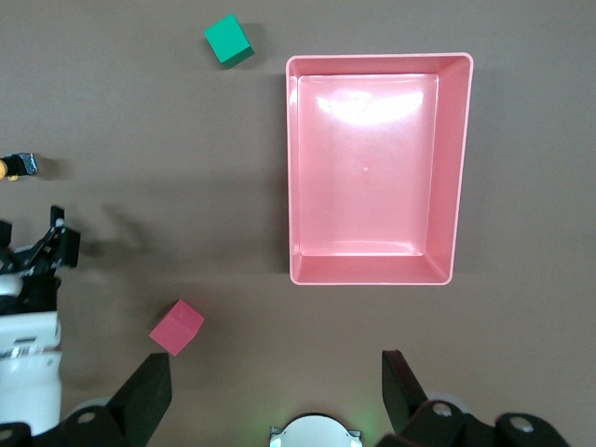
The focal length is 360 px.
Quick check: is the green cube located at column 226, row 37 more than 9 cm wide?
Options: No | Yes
No
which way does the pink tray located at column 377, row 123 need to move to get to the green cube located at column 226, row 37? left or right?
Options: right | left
left
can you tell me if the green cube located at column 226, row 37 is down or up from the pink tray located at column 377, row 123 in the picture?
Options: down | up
up
